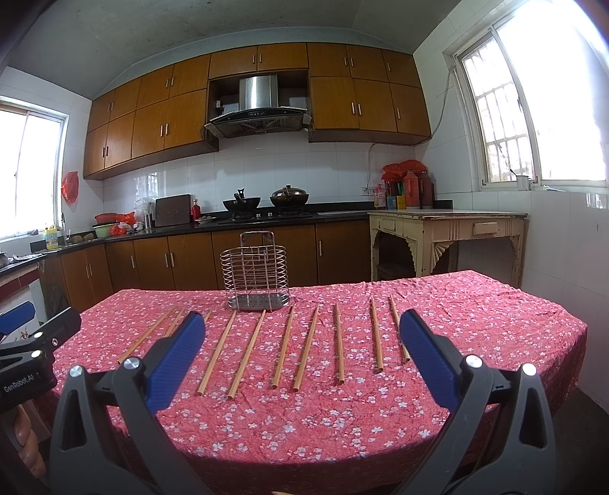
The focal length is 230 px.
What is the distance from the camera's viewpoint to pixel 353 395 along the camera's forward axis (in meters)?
0.242

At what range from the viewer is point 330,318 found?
45.9 cm

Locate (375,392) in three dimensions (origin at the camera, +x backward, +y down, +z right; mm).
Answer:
(-242, 180, 89)

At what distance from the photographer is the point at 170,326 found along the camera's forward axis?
16.31 inches

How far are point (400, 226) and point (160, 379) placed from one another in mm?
1167

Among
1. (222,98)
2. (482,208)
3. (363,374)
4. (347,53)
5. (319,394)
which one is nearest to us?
(319,394)

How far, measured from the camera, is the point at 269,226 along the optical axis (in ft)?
5.368

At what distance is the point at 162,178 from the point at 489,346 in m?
2.692

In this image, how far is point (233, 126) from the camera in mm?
1760

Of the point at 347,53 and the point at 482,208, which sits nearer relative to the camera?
the point at 482,208

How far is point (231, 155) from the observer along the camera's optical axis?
2.078 m

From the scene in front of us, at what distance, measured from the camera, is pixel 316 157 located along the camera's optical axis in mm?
2128

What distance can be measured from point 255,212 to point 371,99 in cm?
144.0

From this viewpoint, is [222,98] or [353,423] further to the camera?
[222,98]

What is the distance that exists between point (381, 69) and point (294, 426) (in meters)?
2.492

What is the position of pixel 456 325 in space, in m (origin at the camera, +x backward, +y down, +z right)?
(-0.359, 0.146, 0.291)

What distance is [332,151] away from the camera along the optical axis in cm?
212.7

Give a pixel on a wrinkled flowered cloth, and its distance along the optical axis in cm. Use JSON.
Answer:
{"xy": [305, 422], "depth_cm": 20.4}
